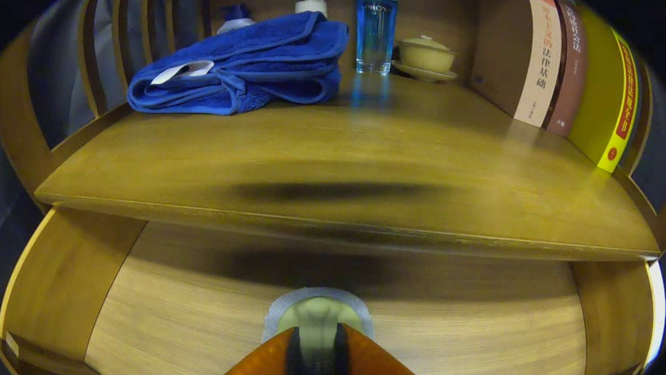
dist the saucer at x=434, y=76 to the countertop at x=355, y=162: 269 mm.
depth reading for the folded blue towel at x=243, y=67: 162 mm.
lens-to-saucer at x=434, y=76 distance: 304 mm.
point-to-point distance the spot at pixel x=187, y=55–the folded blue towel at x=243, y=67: 68 mm.
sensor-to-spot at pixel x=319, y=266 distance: 199 mm.
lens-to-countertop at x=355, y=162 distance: 126 mm.
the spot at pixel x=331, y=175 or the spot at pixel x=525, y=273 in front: The spot at pixel x=331, y=175.
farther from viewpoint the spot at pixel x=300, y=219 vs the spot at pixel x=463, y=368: The spot at pixel x=463, y=368.
